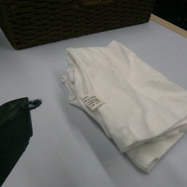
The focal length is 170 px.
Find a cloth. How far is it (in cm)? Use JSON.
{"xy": [128, 101], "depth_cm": 19.9}
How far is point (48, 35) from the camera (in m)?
0.34
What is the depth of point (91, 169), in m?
0.18
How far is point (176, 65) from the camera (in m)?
0.34
